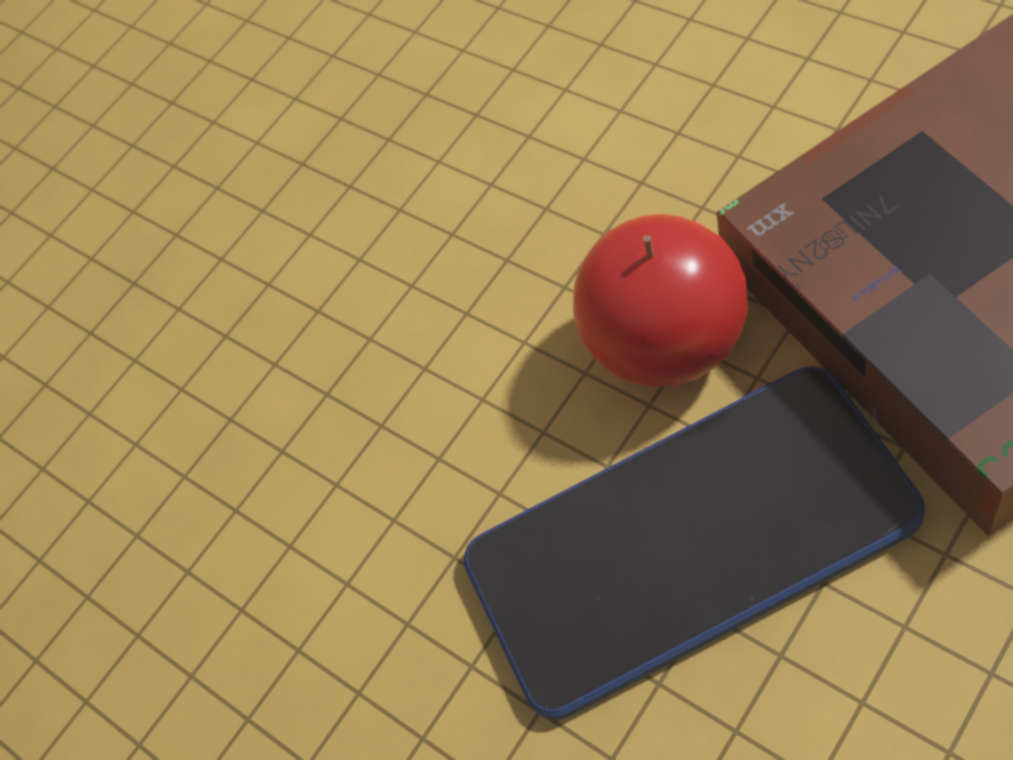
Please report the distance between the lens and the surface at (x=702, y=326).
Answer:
About 410mm
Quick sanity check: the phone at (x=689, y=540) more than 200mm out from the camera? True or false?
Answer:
True
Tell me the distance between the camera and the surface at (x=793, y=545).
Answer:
About 404mm
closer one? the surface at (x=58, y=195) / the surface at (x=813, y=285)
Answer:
The surface at (x=813, y=285)
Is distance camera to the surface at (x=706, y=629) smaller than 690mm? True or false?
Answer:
True
